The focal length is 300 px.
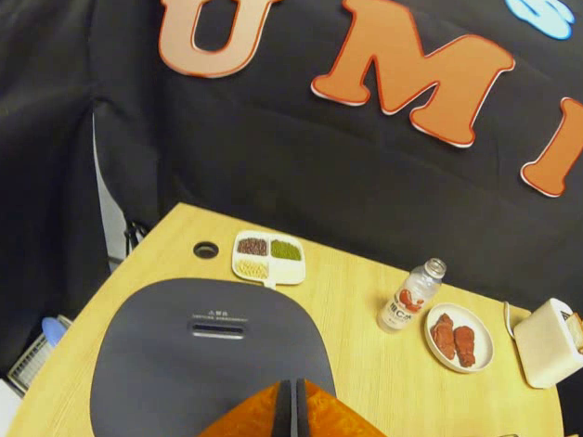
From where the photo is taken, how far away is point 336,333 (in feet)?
1.658

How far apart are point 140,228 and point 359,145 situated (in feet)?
2.971

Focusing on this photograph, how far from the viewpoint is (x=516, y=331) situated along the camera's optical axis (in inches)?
23.26

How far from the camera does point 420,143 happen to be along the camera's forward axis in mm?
582

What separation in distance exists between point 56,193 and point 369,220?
914mm

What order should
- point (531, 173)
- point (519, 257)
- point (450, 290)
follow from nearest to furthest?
point (531, 173)
point (519, 257)
point (450, 290)

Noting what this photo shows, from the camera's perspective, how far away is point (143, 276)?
537 millimetres

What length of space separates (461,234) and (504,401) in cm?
47.8

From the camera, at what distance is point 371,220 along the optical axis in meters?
0.721

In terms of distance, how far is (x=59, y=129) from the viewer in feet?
2.022

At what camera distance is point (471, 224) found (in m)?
0.618

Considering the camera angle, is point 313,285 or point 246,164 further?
point 246,164

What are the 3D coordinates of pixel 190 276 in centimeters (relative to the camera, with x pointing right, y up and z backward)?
(-20.7, -12.9, -57.1)

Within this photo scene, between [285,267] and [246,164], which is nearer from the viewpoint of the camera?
[285,267]

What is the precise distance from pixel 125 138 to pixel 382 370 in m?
0.994

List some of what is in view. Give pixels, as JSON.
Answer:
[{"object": "rice cooker", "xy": [212, 359]}]

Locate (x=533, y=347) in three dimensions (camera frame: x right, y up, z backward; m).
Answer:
(0.626, -0.339, -0.499)

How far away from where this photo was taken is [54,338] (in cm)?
69.1
